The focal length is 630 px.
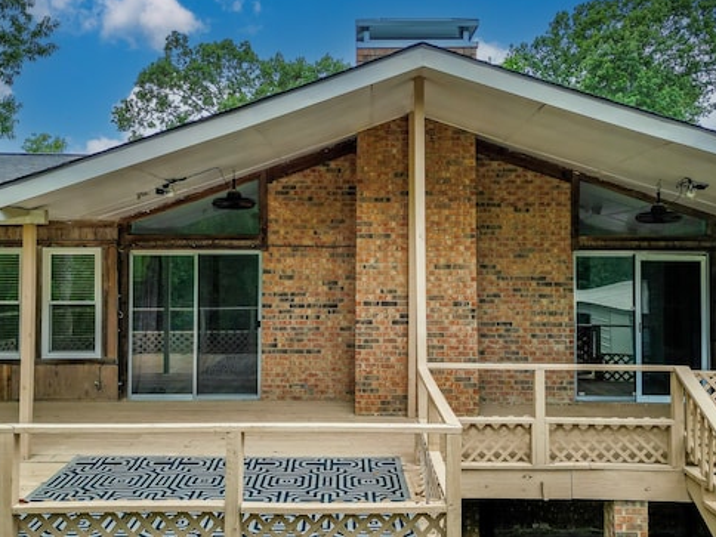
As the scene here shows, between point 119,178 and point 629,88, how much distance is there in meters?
23.0

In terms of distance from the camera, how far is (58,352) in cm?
800

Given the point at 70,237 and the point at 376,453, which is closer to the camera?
the point at 376,453

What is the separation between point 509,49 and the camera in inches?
1134

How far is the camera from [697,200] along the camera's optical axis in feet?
24.1

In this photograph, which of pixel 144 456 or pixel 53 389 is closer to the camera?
pixel 144 456

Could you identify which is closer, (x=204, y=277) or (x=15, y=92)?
(x=204, y=277)

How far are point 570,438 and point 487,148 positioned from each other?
3.60m

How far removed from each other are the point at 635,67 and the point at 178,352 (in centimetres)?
2199

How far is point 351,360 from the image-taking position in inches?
312

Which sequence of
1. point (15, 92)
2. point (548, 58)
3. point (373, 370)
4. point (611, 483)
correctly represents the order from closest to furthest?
point (611, 483)
point (373, 370)
point (15, 92)
point (548, 58)

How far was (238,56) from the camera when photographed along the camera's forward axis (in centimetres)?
2732

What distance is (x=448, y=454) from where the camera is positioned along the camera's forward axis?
411cm

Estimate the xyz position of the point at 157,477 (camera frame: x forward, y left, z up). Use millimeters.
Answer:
(5436, 1707, -1770)

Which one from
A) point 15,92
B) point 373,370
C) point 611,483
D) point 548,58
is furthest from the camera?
point 548,58

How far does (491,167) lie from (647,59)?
65.5 feet

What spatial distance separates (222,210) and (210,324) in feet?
4.73

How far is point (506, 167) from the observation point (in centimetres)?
785

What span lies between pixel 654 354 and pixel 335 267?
13.7 feet

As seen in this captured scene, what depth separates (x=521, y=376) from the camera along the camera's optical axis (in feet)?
25.9

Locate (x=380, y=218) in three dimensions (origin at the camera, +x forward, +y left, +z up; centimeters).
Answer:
(716, -26, 58)

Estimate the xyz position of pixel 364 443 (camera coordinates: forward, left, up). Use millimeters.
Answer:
(6402, -65, -1745)

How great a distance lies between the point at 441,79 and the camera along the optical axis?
569 centimetres
